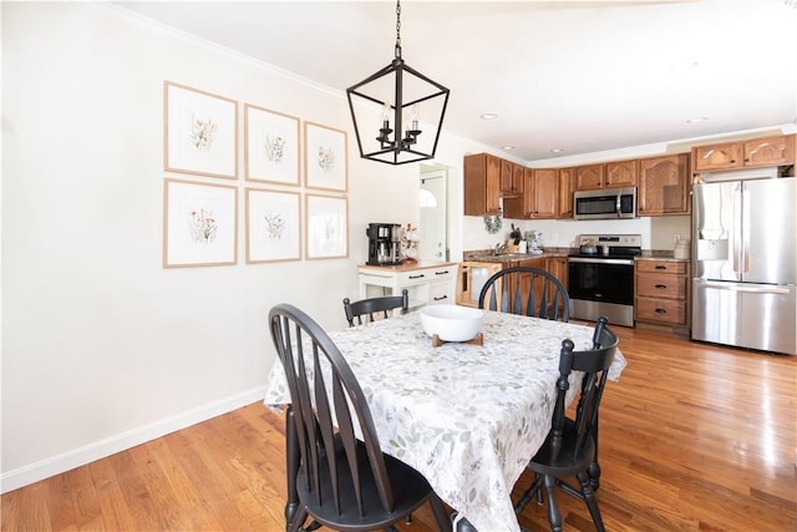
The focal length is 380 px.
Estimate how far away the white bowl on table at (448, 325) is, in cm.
149.9
